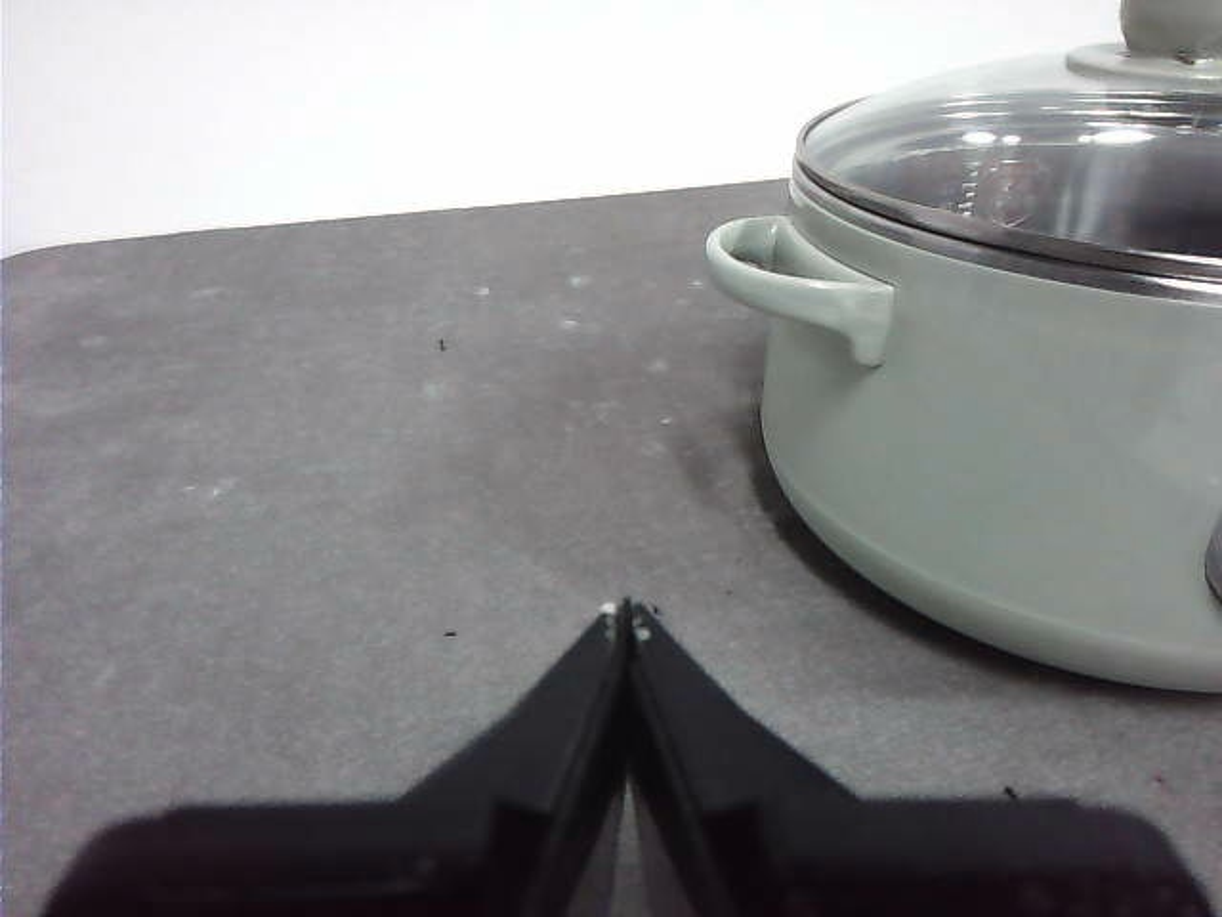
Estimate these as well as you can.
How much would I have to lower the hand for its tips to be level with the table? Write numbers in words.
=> twelve centimetres
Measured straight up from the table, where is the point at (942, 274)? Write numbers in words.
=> thirteen centimetres
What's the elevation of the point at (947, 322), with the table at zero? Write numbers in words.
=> twelve centimetres
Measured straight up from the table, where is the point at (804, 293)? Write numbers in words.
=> twelve centimetres
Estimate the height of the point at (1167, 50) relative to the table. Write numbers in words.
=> seventeen centimetres
